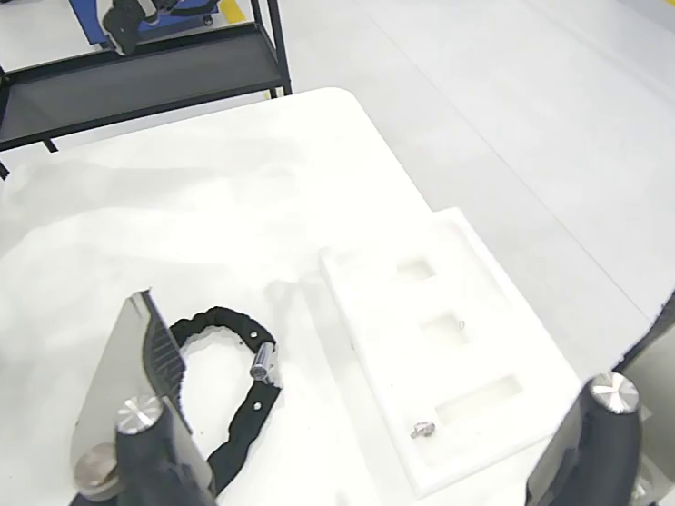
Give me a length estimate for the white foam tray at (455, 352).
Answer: about 11.6in
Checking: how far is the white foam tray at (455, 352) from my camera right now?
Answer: about 18.9in
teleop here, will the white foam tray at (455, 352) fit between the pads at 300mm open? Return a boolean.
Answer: true
